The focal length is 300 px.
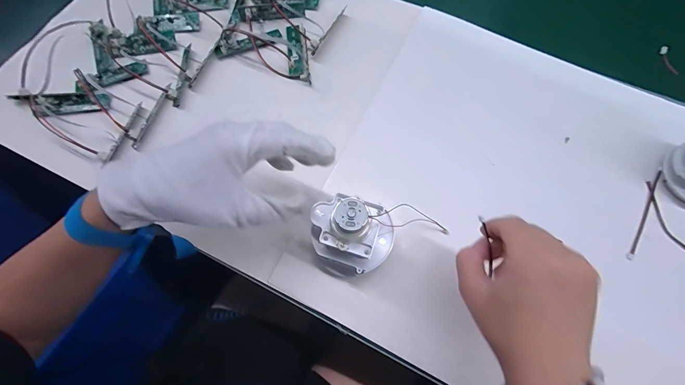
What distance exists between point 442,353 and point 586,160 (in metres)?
0.250

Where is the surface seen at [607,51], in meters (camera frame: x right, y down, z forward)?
(0.999, -0.533, 1.138)

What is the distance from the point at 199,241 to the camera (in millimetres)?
288

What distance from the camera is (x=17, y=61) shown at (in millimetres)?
358

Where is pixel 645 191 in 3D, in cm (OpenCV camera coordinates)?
(30.4, -0.1, 30.2)

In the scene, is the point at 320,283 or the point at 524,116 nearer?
the point at 320,283

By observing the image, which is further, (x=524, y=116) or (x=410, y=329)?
(x=524, y=116)

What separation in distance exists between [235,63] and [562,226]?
0.407 m

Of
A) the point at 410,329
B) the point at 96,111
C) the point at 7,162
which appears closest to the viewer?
the point at 410,329

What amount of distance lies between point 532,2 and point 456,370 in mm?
1509

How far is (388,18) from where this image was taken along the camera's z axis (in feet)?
1.254

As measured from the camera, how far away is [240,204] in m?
0.205

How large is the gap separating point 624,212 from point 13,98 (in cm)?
66.7

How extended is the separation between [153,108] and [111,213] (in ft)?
0.647

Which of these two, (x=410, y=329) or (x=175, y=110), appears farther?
(x=175, y=110)

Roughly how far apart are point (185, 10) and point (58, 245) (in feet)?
1.064

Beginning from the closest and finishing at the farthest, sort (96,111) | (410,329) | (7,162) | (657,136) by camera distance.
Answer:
(410,329), (657,136), (96,111), (7,162)

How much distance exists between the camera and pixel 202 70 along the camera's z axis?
0.359 m

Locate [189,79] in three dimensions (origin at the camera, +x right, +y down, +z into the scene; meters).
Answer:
(-0.177, -0.131, 0.349)

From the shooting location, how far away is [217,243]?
0.292 m

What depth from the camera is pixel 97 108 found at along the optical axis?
1.144 feet

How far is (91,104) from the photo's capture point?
34.7 centimetres

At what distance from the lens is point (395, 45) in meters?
0.367
